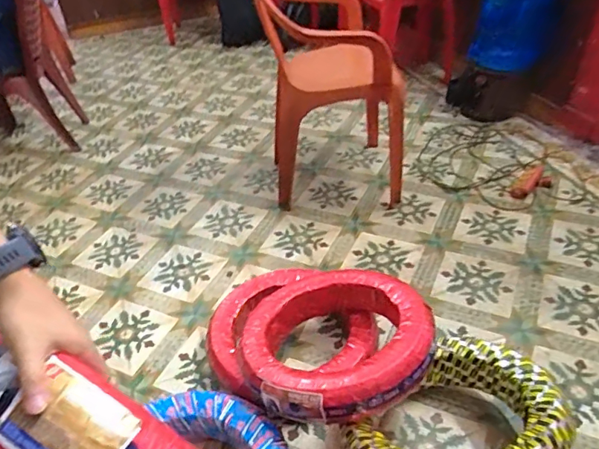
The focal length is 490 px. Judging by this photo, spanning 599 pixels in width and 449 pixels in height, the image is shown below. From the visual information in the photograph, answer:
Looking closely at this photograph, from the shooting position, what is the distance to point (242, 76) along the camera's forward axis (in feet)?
8.521

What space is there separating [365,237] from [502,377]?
2.192 feet

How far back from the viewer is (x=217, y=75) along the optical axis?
264.9 cm

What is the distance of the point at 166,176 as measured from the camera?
194.9cm

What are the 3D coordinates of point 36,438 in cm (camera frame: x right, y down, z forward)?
(-20.0, 16.3, 35.5)

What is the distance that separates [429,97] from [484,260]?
1009 millimetres

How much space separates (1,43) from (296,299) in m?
1.561

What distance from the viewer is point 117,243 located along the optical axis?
1.637 meters

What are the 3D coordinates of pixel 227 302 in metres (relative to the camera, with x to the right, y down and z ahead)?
(-0.189, 0.207, 1.269)

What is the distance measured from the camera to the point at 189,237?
1652 millimetres

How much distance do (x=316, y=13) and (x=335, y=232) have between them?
61.13 inches

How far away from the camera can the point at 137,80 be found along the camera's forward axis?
264.5 centimetres

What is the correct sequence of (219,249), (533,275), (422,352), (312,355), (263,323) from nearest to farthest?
(422,352) < (263,323) < (312,355) < (533,275) < (219,249)

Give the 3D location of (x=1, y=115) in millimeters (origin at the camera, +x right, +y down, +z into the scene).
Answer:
(-1409, -511, 2325)

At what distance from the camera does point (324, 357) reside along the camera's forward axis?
1212mm

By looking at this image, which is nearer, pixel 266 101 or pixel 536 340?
pixel 536 340

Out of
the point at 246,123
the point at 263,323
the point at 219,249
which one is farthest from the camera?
the point at 246,123

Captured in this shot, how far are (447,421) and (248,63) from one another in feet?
7.185

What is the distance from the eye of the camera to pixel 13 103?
235.2 centimetres

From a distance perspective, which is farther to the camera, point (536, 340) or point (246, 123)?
point (246, 123)

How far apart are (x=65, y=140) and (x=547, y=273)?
1945mm

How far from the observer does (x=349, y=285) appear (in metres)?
1.164

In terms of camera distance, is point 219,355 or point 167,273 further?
point 167,273
